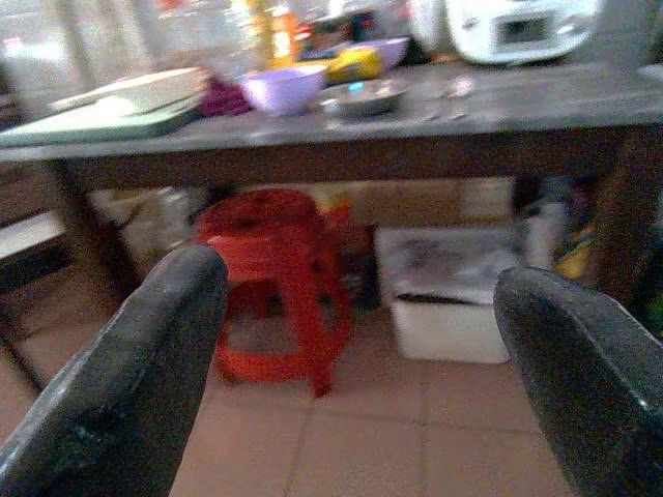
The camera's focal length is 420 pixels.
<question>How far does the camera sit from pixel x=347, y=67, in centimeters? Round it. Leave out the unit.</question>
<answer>86</answer>
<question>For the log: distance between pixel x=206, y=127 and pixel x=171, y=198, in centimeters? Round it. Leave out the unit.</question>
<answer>65</answer>
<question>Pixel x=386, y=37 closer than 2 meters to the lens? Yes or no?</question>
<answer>Yes.</answer>
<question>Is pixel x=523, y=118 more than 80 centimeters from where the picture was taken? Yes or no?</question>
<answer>No.</answer>
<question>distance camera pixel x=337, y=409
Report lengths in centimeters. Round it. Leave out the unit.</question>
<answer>102</answer>
